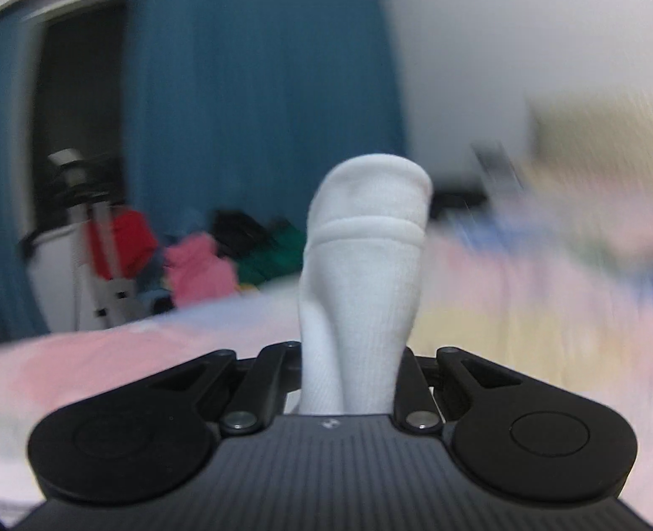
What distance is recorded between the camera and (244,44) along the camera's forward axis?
1499 mm

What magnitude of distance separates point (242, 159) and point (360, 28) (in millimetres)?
1289

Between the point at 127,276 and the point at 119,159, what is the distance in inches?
31.28

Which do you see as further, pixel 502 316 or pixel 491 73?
pixel 491 73

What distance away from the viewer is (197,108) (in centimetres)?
147.7

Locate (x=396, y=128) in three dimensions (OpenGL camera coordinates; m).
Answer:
(0.469, 0.926, -1.926)

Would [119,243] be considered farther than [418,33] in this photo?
No

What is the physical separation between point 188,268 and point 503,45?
1.914 meters

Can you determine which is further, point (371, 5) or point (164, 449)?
point (371, 5)

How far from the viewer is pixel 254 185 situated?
167.1 centimetres

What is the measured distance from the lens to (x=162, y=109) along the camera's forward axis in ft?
4.575

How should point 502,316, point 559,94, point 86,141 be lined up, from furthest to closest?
point 86,141 → point 559,94 → point 502,316

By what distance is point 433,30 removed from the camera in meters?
1.462

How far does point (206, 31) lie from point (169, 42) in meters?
0.236

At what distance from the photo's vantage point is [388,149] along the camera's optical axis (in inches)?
76.00

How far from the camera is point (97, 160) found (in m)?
1.375

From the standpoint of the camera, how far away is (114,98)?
1343 millimetres

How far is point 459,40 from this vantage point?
132.0 cm

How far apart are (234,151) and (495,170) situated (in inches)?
55.40

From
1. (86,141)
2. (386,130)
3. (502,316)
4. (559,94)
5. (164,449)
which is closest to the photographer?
(164,449)

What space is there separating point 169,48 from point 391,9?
5.353 ft

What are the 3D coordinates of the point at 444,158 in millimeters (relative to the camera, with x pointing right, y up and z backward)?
(718, 659, -1738)

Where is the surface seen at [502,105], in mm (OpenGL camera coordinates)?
(877, 808, -1227)
